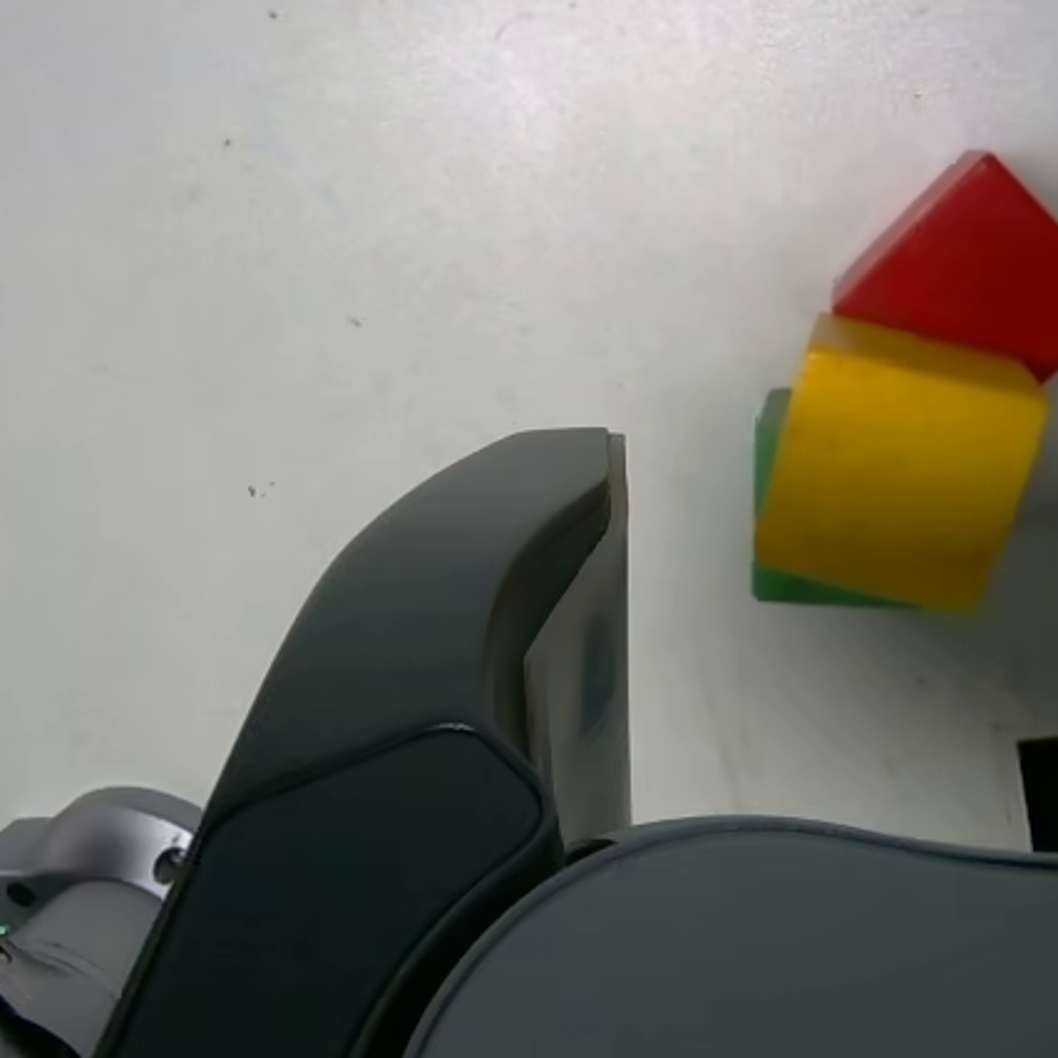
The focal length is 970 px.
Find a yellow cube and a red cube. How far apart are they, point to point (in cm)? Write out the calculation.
Yellow cube: pixel (902, 463), depth ≈ 19.1 cm
Red cube: pixel (979, 264), depth ≈ 20.0 cm
Difference in the image plane ≈ 4.6 cm
Depth difference = 20.0 - 19.1 = 0.9 cm
Distance = √(difference in the image plane² + depth difference²) = √(4.6² + 0.9²) = 4.7 cm
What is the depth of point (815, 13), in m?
0.204
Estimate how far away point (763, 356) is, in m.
0.235
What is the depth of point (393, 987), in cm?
6.0
